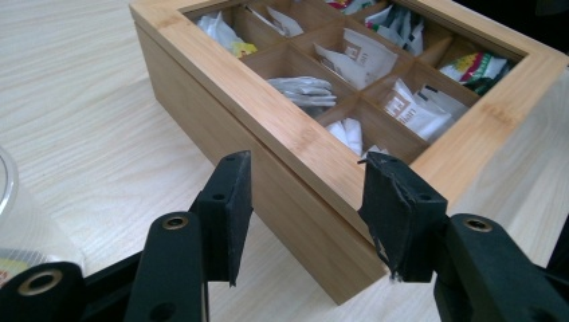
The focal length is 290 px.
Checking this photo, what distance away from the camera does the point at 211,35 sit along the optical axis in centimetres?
20.7

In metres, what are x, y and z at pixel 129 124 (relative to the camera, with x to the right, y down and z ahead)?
(-0.131, -0.031, 0.246)

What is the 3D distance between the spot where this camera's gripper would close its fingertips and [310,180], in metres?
0.02

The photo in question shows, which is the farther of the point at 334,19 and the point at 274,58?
the point at 334,19

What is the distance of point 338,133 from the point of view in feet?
0.58

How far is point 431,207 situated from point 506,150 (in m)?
0.28

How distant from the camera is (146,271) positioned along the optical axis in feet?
0.17

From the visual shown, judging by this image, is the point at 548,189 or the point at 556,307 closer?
the point at 556,307

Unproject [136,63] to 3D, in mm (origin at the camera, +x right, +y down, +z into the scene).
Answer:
(-150, -98, 292)

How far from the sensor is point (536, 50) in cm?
21.8

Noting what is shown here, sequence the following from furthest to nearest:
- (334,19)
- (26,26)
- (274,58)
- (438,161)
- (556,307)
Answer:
(26,26)
(334,19)
(274,58)
(438,161)
(556,307)

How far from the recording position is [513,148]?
286 mm

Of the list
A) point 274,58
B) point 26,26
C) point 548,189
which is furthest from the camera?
point 26,26

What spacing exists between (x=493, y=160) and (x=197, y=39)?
27.8 cm

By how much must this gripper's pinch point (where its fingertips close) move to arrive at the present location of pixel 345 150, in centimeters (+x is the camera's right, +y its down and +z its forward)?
(1.9, -1.2, 2.3)

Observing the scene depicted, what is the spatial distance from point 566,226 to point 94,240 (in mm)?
368

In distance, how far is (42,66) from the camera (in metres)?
0.27

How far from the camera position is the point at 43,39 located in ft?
0.98

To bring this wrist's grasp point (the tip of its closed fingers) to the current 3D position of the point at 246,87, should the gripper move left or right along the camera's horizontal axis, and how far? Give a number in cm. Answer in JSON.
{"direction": "left", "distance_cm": 3.0}

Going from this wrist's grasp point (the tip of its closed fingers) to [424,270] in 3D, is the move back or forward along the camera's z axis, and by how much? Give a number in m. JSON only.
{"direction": "back", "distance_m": 0.036}

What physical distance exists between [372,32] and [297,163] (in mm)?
160

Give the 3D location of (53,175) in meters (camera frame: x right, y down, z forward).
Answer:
(-0.168, 0.010, 0.210)

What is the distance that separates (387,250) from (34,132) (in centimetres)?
27.5

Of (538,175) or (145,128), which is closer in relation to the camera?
(145,128)

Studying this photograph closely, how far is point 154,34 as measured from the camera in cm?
19.0

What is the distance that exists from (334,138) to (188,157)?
5.42 inches

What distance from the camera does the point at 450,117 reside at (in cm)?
21.1
